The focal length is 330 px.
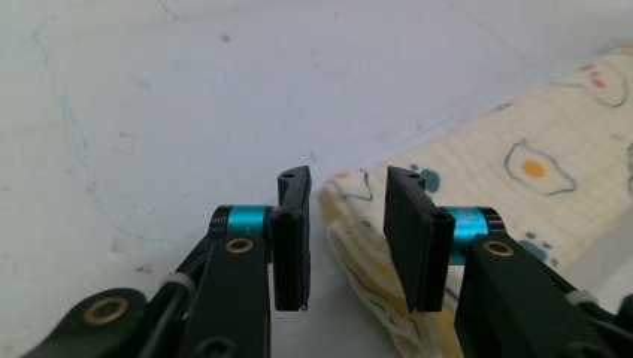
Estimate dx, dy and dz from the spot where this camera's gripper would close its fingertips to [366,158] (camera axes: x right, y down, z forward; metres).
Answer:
(0.015, -0.018, 0.048)

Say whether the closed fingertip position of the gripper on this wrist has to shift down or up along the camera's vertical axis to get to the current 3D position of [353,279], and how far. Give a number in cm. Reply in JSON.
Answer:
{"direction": "down", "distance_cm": 2.9}

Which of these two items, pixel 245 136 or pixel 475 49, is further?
pixel 475 49

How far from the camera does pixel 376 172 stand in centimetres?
13.1

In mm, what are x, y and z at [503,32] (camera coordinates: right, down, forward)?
(151, -119, 259)

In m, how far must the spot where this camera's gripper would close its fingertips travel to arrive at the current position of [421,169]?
0.042

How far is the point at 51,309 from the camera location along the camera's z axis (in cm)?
10.5

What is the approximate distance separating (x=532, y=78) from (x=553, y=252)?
16.1 cm

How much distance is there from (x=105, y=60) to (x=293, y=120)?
4.21 inches

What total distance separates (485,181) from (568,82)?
0.108m

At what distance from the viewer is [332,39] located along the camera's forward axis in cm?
21.5

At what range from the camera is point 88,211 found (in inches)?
4.94

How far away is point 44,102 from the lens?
0.151m

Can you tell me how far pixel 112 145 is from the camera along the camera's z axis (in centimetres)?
14.4

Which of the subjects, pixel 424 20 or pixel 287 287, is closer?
pixel 287 287

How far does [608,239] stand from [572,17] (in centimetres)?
24.4

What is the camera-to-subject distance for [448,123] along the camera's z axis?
0.186 meters

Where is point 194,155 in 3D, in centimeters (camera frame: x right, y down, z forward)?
(-5.5, -1.1, 14.7)

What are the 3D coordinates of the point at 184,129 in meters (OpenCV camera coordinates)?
(-0.063, -0.024, 0.155)

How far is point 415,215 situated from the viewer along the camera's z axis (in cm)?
7.7

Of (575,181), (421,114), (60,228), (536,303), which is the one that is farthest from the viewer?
(421,114)

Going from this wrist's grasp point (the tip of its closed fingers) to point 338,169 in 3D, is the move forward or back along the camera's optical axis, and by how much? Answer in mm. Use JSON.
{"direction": "forward", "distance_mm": 42}

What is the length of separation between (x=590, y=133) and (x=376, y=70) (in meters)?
0.118

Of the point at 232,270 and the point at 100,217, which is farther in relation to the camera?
the point at 100,217

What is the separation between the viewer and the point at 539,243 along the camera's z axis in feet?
0.390

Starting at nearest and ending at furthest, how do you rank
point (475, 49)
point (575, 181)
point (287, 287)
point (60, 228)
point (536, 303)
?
point (536, 303), point (287, 287), point (60, 228), point (575, 181), point (475, 49)

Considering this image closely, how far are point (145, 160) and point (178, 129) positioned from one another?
22mm
